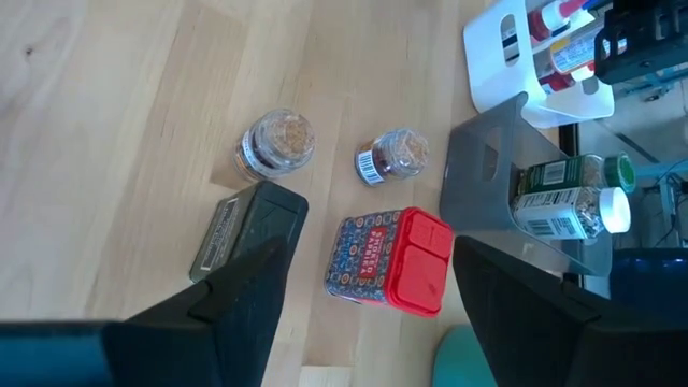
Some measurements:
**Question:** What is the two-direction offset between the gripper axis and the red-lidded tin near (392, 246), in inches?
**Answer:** 0.9 in to the right / 2.2 in down.

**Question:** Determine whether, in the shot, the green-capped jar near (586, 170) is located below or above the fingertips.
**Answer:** Above.

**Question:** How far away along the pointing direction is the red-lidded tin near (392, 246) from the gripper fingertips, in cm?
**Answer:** Roughly 10.3 cm.

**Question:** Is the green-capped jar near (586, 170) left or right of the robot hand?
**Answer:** Right.

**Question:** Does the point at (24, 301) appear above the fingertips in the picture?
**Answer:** No.

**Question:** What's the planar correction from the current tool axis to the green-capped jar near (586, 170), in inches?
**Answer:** 10.1 in to the right / 2.2 in down.

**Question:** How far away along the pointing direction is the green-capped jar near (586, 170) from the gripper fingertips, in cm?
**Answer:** Roughly 26.7 cm.

